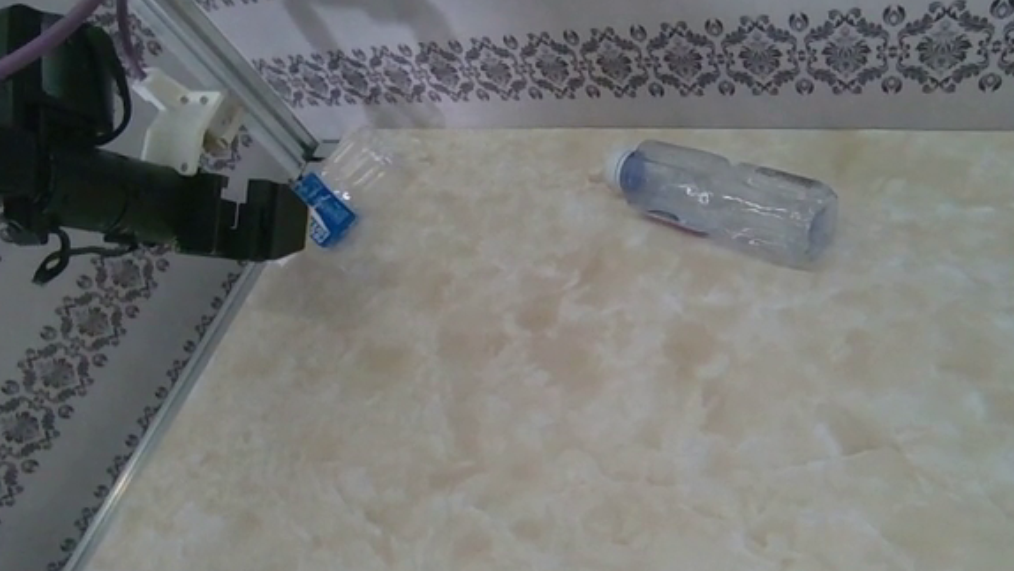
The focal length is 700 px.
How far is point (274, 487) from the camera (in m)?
0.592
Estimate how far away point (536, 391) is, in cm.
53.5
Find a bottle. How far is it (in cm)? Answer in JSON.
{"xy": [772, 213], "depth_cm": 47.7}
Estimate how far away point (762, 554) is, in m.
0.416
